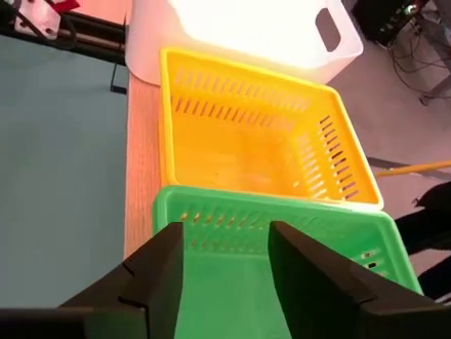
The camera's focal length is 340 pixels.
is the yellow basket at (258, 138) on the gripper's right side
(1) No
(2) Yes
2
How much up-down offset separates the green basket at (231, 333) from the TCP's approach line in the tool frame?
(1) 10 centimeters down
(2) 10 centimeters up
1
What's the z-distance of the yellow basket at (258, 138) from the camera?
(1) 29 centimeters
(2) 48 centimeters
1
How far in front of the tool tip does the green basket at (231, 333) sit along the approach axis, ignoring sideways offset?
(1) 3 centimeters
(2) 6 centimeters
2
